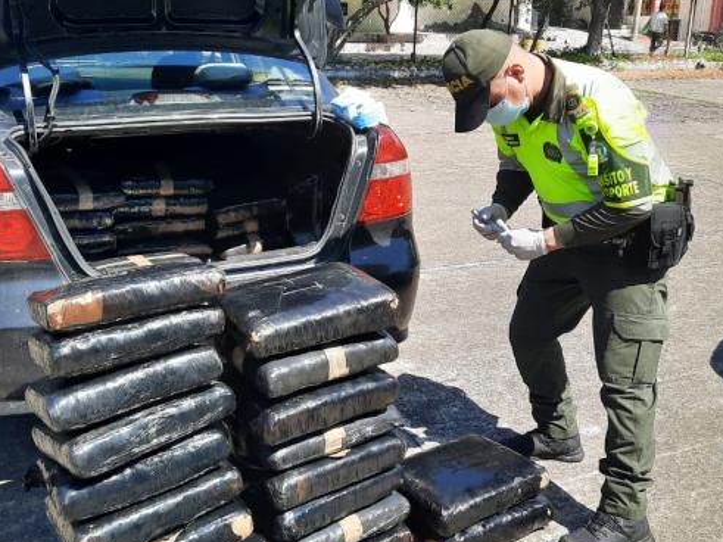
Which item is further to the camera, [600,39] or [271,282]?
[600,39]

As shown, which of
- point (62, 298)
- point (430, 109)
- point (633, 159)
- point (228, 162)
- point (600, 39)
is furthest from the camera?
point (600, 39)

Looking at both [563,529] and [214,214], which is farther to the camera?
[214,214]

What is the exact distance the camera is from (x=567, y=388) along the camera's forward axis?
11.5 feet

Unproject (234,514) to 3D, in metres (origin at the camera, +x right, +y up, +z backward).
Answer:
(-0.37, -0.72, -2.54)

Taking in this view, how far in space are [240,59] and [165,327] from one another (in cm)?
185

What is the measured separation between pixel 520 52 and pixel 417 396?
1.79 metres

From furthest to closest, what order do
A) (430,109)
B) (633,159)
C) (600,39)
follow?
(600,39) > (430,109) > (633,159)

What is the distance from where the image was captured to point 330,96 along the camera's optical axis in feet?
11.7

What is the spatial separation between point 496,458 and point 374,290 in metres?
0.83

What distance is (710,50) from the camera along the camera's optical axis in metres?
22.7

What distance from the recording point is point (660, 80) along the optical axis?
1800cm

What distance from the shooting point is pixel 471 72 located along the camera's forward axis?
107 inches

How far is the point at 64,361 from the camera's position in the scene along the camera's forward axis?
7.45ft

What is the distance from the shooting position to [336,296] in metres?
2.68

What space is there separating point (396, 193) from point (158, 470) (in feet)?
4.82

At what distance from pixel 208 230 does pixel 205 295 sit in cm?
153

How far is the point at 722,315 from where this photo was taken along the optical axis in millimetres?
5056

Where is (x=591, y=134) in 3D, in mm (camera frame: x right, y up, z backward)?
(710, 422, -2704)

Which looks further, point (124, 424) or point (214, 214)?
point (214, 214)

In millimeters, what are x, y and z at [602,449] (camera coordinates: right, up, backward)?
(1003, -744, -3666)

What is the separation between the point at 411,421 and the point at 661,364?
1.46 meters

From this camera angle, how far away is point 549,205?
3.03 metres
